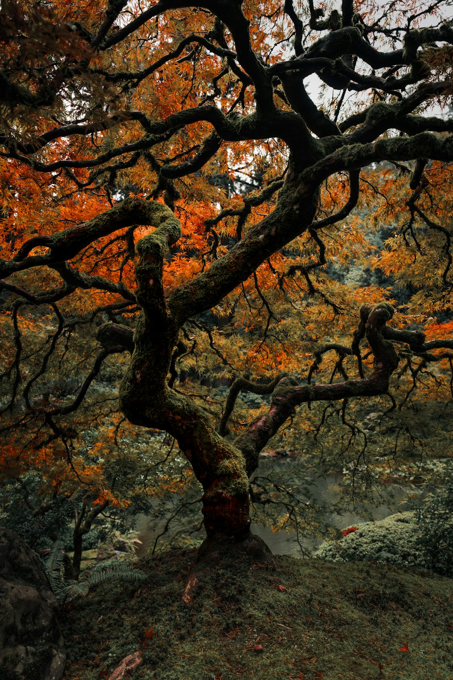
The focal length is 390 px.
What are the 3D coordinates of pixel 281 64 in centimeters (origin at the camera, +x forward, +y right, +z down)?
(268, 38, -190)

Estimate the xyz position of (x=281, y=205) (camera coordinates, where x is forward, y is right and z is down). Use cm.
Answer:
(312, 44, -108)

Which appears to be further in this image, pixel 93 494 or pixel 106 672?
pixel 93 494

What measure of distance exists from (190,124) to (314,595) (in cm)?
482

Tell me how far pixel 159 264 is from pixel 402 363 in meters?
7.13

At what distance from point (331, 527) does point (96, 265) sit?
20.4 feet

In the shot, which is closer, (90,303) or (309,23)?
(309,23)

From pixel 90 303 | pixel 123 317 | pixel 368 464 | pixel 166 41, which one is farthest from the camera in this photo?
pixel 123 317

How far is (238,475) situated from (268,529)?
8.82 meters

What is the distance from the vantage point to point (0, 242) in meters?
5.17

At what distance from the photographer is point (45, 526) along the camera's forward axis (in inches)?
236

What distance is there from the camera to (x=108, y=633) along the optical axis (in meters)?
2.66

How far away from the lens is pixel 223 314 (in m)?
6.34

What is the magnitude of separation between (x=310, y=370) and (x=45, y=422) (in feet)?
10.3

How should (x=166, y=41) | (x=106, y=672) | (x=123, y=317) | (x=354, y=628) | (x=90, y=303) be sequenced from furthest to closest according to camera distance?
(x=123, y=317) → (x=90, y=303) → (x=166, y=41) → (x=354, y=628) → (x=106, y=672)

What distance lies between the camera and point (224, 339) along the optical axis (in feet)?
22.6

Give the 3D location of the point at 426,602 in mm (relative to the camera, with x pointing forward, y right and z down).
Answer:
(3533, 1811, 2379)

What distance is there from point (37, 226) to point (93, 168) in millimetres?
1232

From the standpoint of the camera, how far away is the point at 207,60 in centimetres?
426

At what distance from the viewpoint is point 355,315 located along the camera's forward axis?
5.79m

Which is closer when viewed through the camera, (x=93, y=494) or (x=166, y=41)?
(x=166, y=41)

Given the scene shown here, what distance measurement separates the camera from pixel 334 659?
7.53 ft

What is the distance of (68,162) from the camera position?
2.88 metres
